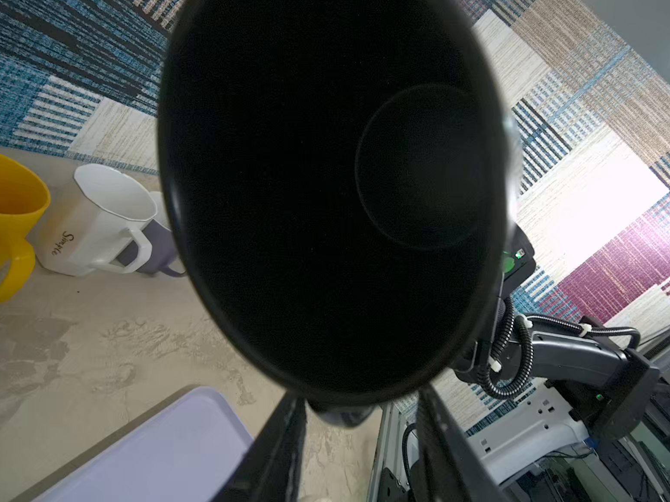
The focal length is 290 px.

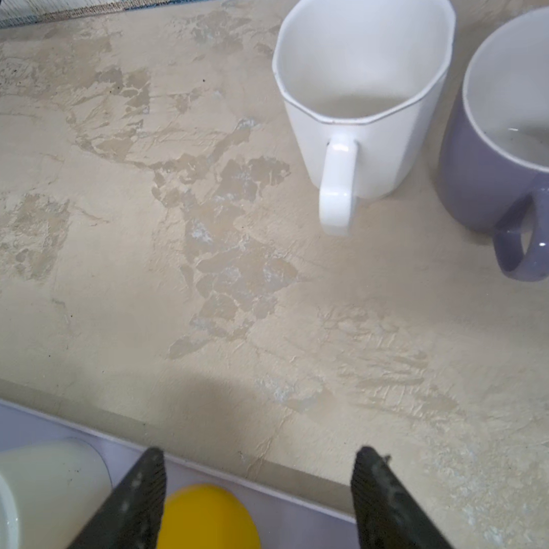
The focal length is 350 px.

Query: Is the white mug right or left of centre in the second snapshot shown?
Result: Right
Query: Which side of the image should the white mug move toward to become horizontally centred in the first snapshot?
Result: Right
